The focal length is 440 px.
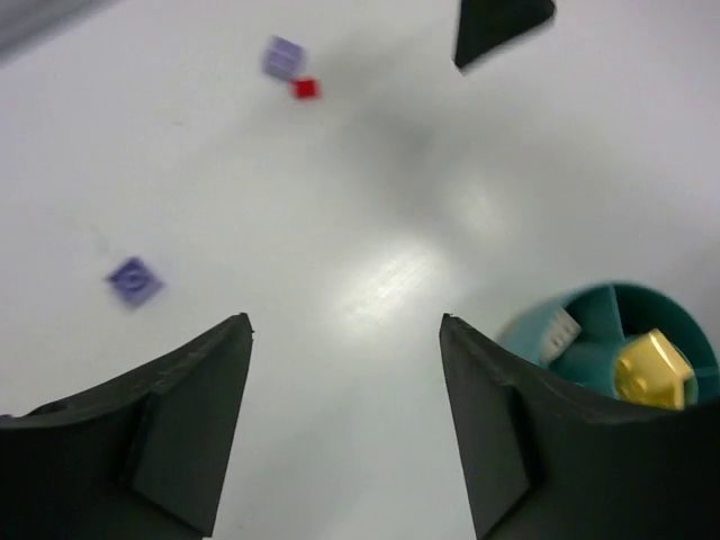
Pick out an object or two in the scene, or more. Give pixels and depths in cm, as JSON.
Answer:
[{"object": "dish", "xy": [529, 338], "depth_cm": 34.4}, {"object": "yellow lego", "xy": [650, 369], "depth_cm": 28.8}, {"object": "purple lego", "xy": [135, 281], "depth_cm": 38.0}]

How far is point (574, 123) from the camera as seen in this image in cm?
47.0

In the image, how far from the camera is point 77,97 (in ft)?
1.402

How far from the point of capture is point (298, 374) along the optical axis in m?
0.393

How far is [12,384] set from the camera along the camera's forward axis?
1.217 ft

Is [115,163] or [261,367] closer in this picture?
[261,367]

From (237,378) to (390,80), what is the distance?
0.407 meters

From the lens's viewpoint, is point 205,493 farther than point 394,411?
No

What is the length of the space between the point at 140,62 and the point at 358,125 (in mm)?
229

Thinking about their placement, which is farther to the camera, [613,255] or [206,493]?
[613,255]

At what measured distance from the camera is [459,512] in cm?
38.0

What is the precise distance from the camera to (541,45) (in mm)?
486

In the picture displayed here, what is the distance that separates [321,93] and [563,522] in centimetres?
45.0

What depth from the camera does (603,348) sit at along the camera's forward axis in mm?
324

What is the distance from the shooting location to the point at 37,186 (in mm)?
406

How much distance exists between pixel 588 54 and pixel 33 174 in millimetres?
588

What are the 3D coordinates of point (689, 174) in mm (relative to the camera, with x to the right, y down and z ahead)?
(349, -103, 469)

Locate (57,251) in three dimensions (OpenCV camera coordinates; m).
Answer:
(-0.278, -0.017, 0.396)
